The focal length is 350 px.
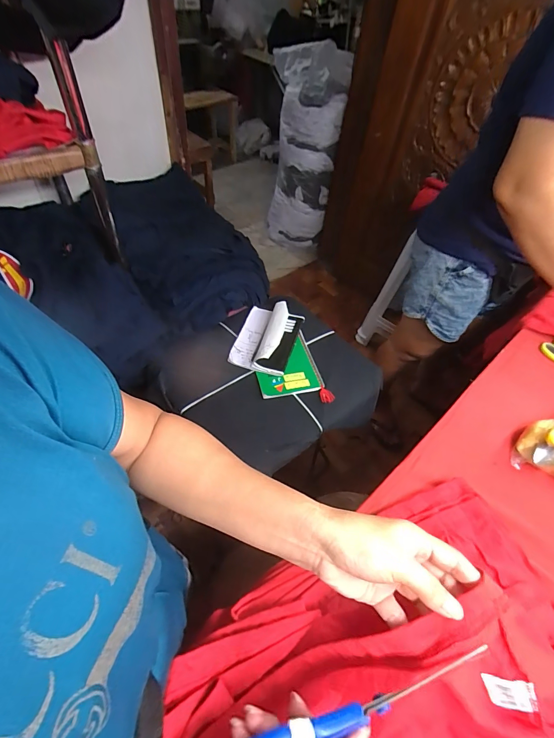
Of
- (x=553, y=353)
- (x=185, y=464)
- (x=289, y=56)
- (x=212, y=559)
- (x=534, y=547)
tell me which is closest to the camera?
(x=185, y=464)

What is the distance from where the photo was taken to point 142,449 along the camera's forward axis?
1.115ft

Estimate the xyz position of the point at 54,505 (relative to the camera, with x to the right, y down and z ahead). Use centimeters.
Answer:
(-12.7, 7.7, 20.1)

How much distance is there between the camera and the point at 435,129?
150.7 cm

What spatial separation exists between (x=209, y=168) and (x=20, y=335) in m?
2.135

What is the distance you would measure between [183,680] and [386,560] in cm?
22.9

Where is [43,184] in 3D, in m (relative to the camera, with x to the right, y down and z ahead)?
(-0.583, -0.461, 0.881)

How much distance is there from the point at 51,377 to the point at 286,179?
2.103 m

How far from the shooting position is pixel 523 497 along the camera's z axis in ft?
1.672

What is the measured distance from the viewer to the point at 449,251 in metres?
0.860

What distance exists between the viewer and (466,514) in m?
0.450

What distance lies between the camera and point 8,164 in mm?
564

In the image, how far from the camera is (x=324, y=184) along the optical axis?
2.013m

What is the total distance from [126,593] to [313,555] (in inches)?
5.42

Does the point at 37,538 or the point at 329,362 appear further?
the point at 329,362

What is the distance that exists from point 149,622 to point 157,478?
114mm

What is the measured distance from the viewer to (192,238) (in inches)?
36.62

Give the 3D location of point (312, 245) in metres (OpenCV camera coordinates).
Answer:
(0.232, -0.808, 2.302)

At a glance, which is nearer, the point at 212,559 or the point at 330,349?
the point at 330,349

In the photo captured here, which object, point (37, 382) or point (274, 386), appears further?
point (274, 386)

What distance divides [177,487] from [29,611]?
0.523ft

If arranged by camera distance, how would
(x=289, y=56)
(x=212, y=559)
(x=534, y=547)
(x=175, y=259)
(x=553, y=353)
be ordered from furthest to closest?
(x=289, y=56) → (x=212, y=559) → (x=175, y=259) → (x=553, y=353) → (x=534, y=547)

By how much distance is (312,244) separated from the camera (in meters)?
2.294
